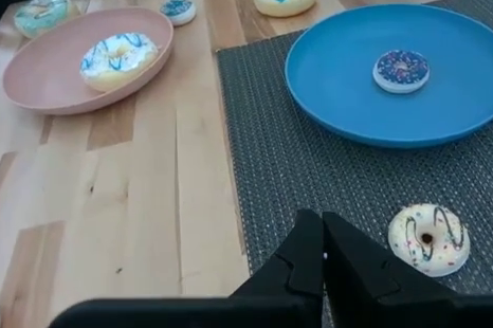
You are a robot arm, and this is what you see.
Measure the width of the white donut at pixel (115, 60) from the image. about 7.8 centimetres
Estimate, in the real 3D scene, the distance from the white donut at pixel (115, 60) to the pink plate at pixel (48, 89). about 10.5 centimetres
